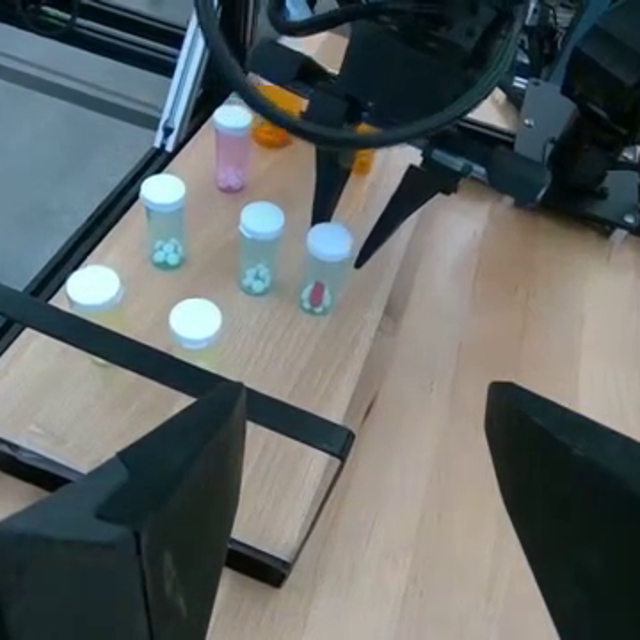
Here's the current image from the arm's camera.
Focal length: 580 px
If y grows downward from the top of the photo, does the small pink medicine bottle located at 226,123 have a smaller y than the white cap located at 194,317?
yes
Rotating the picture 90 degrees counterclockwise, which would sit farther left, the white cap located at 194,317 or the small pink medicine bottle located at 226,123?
the small pink medicine bottle
